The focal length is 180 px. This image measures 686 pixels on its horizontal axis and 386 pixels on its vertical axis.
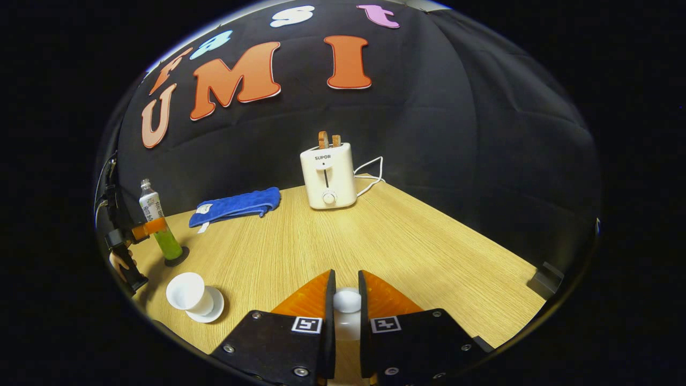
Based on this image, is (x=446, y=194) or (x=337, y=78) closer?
(x=337, y=78)

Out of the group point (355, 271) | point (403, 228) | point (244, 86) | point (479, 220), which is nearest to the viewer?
point (355, 271)

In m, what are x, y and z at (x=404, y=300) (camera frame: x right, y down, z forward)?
(0.041, 0.077, 0.089)

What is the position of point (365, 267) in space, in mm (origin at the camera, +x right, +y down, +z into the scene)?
(33, 113, 223)

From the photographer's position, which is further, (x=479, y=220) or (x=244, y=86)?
(x=479, y=220)

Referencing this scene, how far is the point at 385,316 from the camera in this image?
0.074m

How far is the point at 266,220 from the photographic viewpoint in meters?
0.414

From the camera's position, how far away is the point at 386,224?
330mm

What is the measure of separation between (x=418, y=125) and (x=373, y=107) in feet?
0.669

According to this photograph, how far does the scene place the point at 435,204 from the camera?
2.242 feet

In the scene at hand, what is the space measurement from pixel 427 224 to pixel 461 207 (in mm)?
471

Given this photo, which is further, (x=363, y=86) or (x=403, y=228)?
(x=363, y=86)

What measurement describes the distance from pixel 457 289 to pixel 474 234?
0.478 ft

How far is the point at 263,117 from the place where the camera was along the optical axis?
48.5 cm

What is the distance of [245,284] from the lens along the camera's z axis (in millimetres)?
196

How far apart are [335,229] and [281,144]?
16.30 inches

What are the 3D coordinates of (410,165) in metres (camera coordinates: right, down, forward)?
(0.293, -0.158, 0.689)

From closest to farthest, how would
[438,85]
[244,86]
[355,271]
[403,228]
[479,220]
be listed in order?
[355,271], [403,228], [244,86], [438,85], [479,220]

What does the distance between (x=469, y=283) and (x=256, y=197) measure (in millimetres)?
597

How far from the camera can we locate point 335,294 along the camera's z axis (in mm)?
110

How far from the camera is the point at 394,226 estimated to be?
0.320 metres

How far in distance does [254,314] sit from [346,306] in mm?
62

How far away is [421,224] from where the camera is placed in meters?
0.308
